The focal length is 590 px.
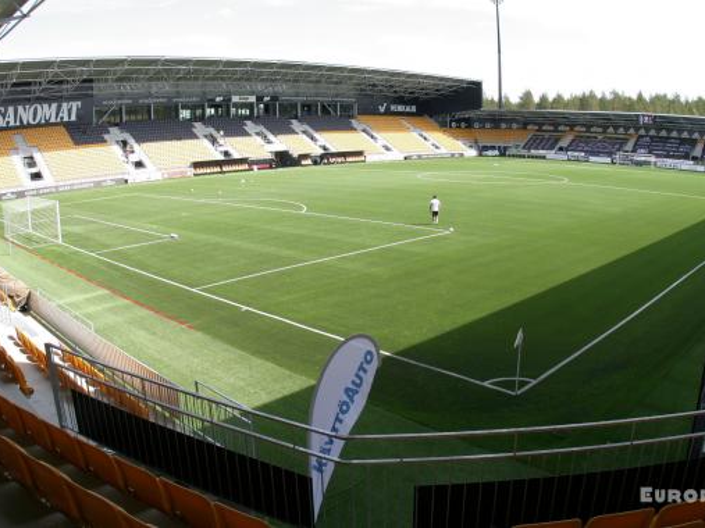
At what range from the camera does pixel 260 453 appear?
9983 mm

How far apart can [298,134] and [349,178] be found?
77.7 feet

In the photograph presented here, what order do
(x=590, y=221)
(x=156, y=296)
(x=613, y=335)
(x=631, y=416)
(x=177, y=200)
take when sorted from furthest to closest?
1. (x=177, y=200)
2. (x=590, y=221)
3. (x=156, y=296)
4. (x=613, y=335)
5. (x=631, y=416)

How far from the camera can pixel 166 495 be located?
687 centimetres

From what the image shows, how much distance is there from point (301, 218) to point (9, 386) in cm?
2423

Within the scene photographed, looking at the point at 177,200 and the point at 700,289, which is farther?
the point at 177,200

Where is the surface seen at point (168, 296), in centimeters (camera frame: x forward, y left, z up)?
(2090, 646, -115)

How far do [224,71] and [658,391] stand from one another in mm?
62009

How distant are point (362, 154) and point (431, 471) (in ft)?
230

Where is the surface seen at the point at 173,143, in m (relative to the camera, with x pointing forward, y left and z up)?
(66.53, 20.11, 13.50)

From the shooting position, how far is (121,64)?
56478mm

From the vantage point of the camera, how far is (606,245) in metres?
27.8

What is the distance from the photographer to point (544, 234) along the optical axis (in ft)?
99.5

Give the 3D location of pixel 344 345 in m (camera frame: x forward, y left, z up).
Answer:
(6.57, 0.09, -0.91)

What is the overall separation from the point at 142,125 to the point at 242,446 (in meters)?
65.0

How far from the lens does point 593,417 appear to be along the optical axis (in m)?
12.2

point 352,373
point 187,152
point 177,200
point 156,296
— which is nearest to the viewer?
point 352,373

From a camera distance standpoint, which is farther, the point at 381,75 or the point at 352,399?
the point at 381,75

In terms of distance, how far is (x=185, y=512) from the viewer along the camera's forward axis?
6764 millimetres

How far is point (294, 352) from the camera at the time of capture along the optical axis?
1577cm

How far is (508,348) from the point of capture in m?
15.8

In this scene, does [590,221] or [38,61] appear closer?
[590,221]

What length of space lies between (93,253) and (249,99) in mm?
52809
